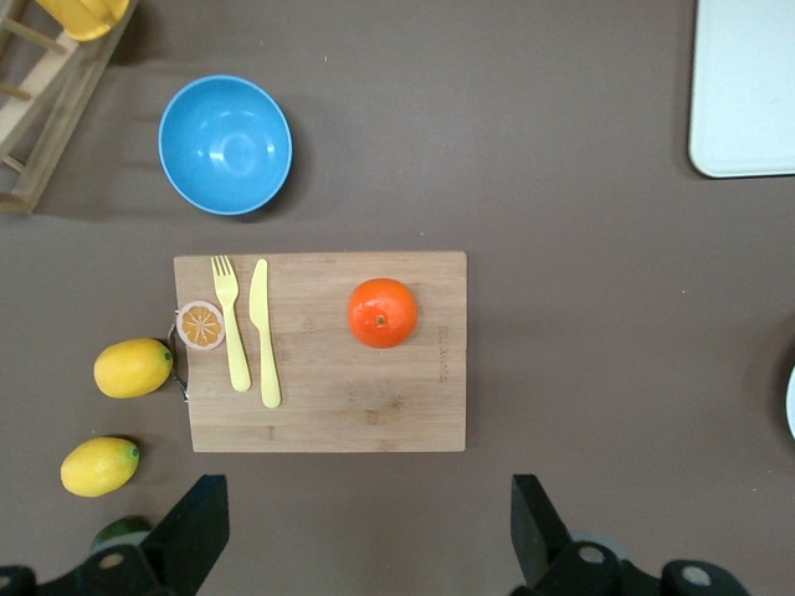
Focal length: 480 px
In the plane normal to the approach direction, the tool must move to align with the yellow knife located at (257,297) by 153 millimeters to the left and 35 millimeters up.
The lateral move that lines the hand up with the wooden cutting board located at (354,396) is 45 millimeters to the left.
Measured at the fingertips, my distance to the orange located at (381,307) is 334 millimeters.
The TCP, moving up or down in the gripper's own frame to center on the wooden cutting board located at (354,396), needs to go 83 millimeters down.
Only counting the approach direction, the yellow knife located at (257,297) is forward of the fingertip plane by 386 millimeters.
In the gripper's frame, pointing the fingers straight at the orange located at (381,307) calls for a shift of 10 millimeters to the left and 29 millimeters up.
